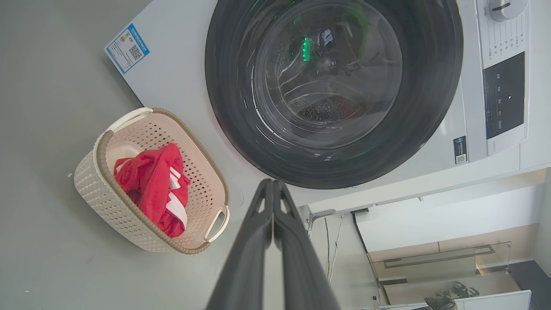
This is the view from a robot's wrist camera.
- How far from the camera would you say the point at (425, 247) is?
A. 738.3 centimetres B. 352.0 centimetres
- B. 352.0 centimetres
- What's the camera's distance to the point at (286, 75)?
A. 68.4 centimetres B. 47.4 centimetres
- B. 47.4 centimetres
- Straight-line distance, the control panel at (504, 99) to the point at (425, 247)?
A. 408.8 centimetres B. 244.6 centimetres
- A. 408.8 centimetres
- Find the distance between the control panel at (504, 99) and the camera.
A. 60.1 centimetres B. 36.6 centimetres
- B. 36.6 centimetres
